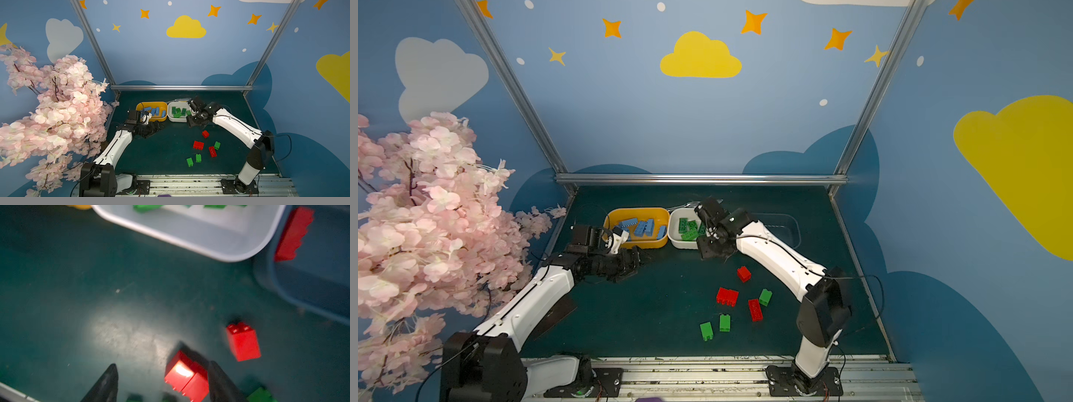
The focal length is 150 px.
Question: Is the gripper more to the left than the dark tub at (321,296) is?
Answer: yep

Question: how far ahead of the gripper tips is the dark tub at (321,296) along its axis
Answer in cm.
Answer: 12.8 centimetres

